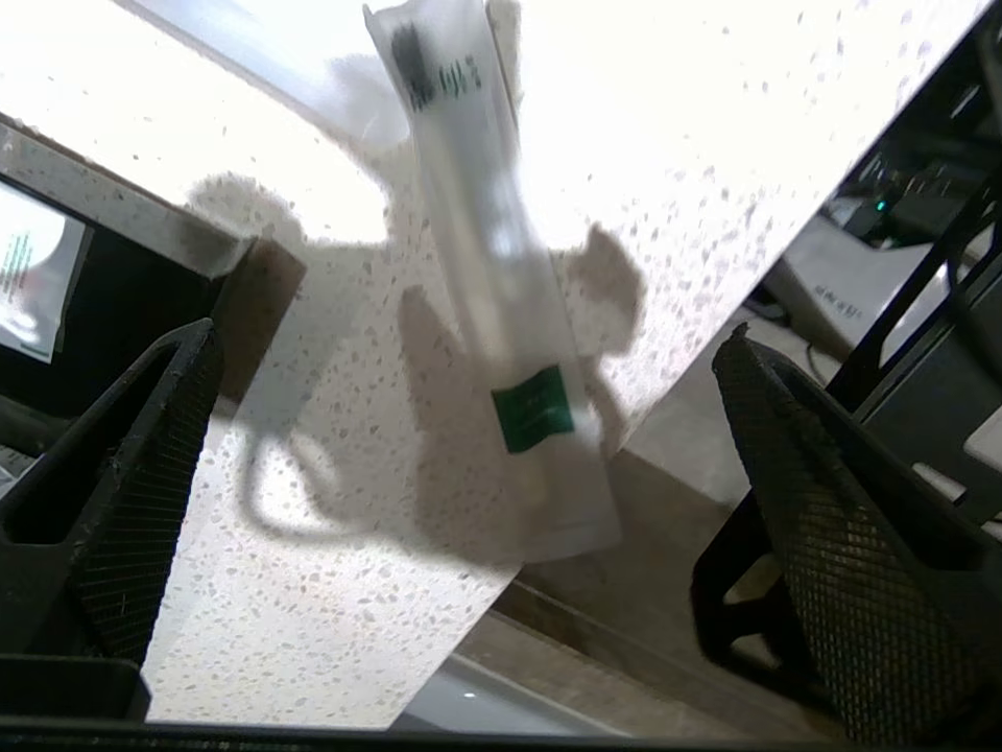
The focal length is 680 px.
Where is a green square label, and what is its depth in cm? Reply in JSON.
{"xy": [531, 410], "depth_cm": 25.0}
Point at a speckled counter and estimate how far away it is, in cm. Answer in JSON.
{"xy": [330, 584], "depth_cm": 30.0}
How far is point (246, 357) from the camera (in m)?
0.256
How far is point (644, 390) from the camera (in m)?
0.255
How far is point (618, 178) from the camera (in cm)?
22.4
